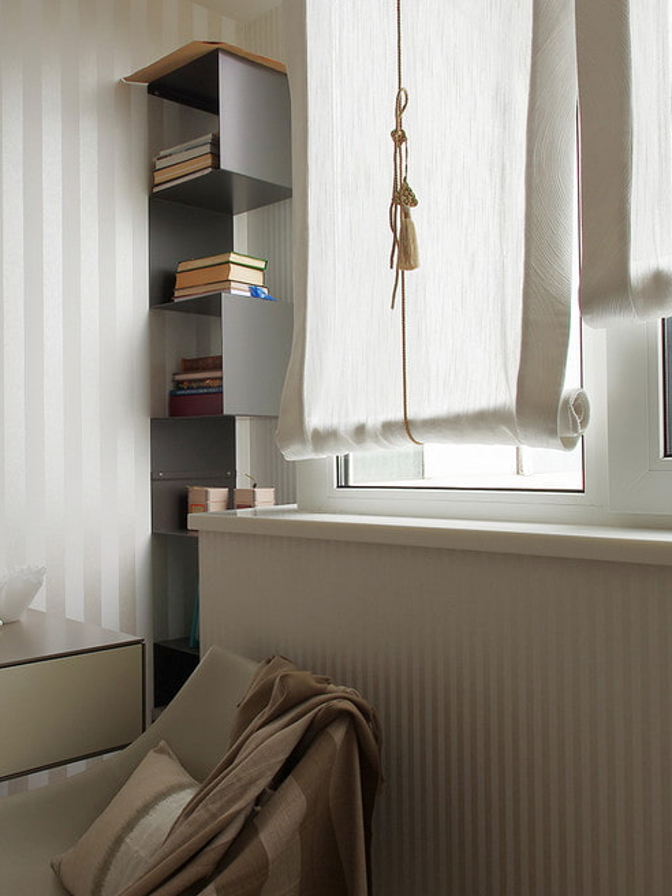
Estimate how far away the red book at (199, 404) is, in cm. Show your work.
Endpoints: (168, 405), (223, 404)
Actual size ≈ 16.9 cm
Size in pixels = √((223 − 168)² + (405 − 404)²) = 55 px
Focal length ≈ 850 px
Distance = focal length × actual size ÷ size in pixels = 850 × 16.9 ÷ 55 = 261.2 cm
